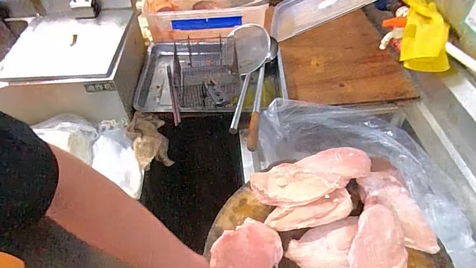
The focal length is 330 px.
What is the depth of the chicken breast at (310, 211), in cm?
62.3
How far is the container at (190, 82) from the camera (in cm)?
100.5
